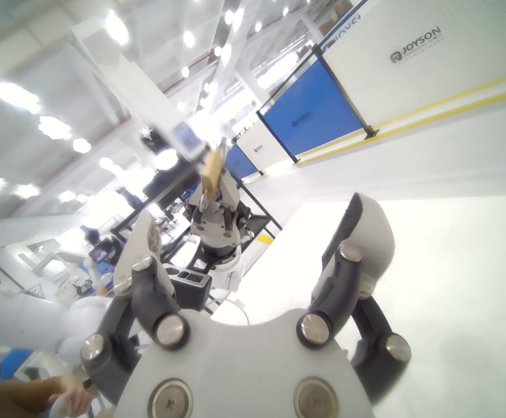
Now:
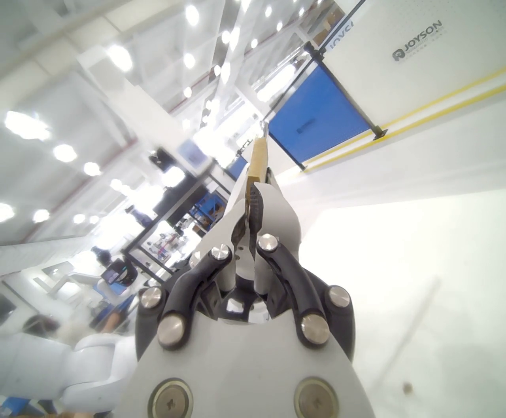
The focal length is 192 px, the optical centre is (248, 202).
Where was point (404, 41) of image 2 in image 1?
[402, 44]
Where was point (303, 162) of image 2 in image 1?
[297, 155]
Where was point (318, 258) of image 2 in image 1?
[292, 247]
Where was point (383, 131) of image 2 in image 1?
[375, 131]
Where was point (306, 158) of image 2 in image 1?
[299, 151]
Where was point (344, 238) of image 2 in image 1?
[316, 231]
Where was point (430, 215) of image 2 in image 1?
[388, 216]
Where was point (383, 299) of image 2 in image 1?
hidden
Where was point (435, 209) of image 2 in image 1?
[392, 211]
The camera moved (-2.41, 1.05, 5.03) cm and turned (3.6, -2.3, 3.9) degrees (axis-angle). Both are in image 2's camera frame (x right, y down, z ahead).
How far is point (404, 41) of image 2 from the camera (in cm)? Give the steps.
In image 1: (402, 44)
Lens distortion: too large to triangulate
Depth ≈ 138.7 cm
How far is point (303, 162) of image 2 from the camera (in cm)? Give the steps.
In image 1: (297, 155)
Lens distortion: small
Without the rotation = (297, 155) rotated by (-3.6, 2.3, -3.9) degrees = (302, 164)
Shift in y = 164 − 162 = 2 px, too small to triangulate
Depth ≈ 335.6 cm
